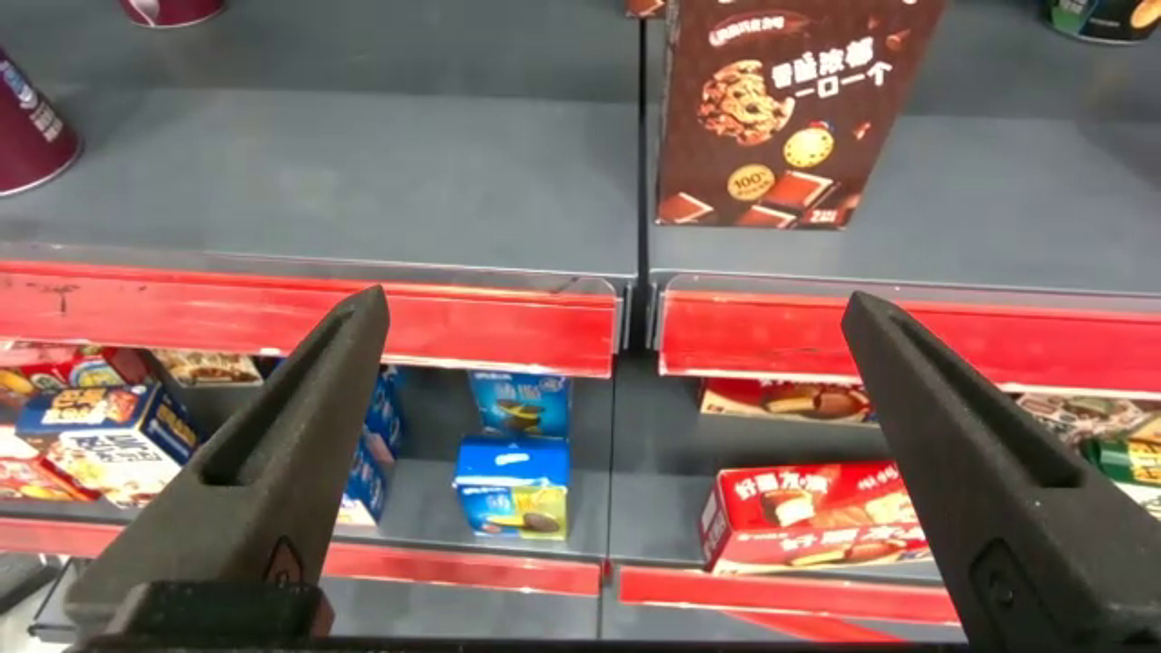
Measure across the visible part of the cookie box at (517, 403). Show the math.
Physical span ≈ 9.8 cm
Edge pixels: (478, 402), (569, 406)
Apparent span = sqrt((569 - 478)^2 + (406 - 402)^2) = 91 px
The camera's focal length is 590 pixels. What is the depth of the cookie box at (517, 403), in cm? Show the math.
Distance = focal length * physical span / apparent span = 590 * 9.8 / 91 = 63.5 cm
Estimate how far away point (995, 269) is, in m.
0.282
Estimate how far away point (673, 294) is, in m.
0.279
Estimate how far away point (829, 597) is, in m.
0.615
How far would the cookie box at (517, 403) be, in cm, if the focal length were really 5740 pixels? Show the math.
Distance = focal length * physical span / apparent span = 5740 * 9.8 / 91 = 618.2 cm
